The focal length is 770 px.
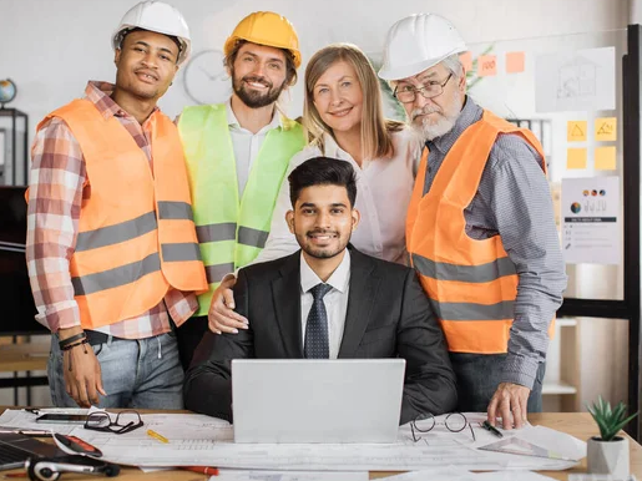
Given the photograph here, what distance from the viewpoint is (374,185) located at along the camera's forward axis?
2.78 meters

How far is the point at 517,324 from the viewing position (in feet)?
6.70

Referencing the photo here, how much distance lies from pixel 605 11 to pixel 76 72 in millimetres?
3196

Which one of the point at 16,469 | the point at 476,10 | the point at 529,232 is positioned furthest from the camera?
the point at 476,10

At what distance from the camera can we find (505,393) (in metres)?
1.87

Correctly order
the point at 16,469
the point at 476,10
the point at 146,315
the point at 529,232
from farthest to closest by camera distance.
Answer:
the point at 476,10, the point at 146,315, the point at 529,232, the point at 16,469

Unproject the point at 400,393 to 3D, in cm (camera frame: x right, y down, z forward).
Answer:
(16, 31, 156)

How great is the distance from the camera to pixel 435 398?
6.56 ft

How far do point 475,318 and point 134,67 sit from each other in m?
1.35

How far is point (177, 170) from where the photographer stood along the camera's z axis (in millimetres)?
2650

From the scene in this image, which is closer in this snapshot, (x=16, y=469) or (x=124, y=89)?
(x=16, y=469)

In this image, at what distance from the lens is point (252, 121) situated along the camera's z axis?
286 cm

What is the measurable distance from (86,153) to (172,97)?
96.1 inches

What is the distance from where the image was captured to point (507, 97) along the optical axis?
3484 mm

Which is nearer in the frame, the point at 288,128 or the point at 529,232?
the point at 529,232

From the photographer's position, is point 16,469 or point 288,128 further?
point 288,128

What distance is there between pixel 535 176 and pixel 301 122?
1093 millimetres

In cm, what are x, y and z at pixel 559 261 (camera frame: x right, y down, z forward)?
(64, 6, 208)

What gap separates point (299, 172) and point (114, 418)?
93cm

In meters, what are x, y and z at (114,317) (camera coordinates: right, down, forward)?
(-0.65, 0.24, 2.40)

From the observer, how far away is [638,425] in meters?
3.60

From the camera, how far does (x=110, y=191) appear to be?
2.42 metres

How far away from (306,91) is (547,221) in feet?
3.69
